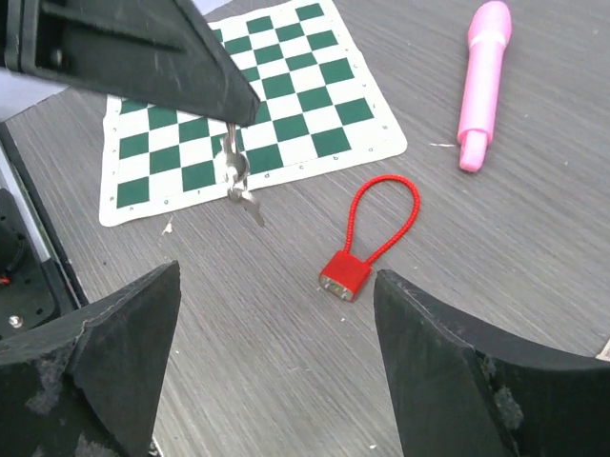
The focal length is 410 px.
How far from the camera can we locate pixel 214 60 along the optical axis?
0.154 metres

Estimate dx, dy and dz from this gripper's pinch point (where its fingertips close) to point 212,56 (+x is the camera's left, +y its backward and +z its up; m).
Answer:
(0.023, -0.004, 0.082)

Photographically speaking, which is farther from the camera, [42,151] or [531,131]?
[42,151]

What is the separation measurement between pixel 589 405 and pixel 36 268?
44.8 centimetres

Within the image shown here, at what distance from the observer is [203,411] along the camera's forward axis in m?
0.312

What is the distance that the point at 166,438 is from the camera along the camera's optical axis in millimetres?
304

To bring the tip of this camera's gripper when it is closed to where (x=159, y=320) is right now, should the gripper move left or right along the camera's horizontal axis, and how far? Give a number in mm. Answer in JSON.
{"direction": "left", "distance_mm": 33}

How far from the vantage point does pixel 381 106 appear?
47.1 centimetres

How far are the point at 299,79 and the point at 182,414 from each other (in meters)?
0.396

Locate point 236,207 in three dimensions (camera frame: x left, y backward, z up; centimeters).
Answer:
(7.0, -41.7, 2.2)

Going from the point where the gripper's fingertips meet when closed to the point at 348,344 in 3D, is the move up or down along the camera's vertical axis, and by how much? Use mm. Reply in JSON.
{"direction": "down", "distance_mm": 75}

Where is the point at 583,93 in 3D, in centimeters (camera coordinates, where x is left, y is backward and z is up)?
(-29.5, -45.1, 14.3)

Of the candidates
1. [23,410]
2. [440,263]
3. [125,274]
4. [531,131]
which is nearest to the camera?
[23,410]

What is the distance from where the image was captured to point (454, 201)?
39.4cm

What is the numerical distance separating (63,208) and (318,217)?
285mm

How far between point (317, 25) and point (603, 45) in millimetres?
342

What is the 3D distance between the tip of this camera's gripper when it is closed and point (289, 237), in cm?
24.1

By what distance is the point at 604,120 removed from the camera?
0.428 m

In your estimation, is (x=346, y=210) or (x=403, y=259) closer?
(x=403, y=259)

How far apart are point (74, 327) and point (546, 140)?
0.456 metres

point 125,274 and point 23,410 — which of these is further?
point 125,274

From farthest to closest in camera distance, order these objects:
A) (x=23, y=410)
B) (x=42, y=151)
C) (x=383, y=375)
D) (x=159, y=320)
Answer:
(x=42, y=151) → (x=383, y=375) → (x=159, y=320) → (x=23, y=410)

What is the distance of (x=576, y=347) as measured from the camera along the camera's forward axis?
1.029 feet

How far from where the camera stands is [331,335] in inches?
13.21

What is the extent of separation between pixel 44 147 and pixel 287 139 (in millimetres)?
315

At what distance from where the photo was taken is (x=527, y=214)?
14.90 inches

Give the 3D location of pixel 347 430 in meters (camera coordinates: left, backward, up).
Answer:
(-0.030, -0.297, -0.146)
